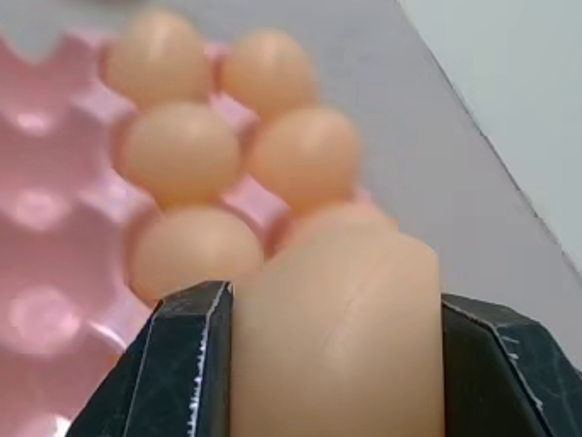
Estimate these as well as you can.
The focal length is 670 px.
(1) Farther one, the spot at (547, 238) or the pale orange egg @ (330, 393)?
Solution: the spot at (547, 238)
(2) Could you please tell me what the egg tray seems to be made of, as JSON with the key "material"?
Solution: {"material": "plastic"}
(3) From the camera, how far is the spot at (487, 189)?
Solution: 32.1 centimetres
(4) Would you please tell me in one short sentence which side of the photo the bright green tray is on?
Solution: The tray on the left side is actually pink, not bright green.
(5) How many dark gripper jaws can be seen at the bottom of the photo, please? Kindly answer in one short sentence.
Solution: There are two dark gripper jaws.
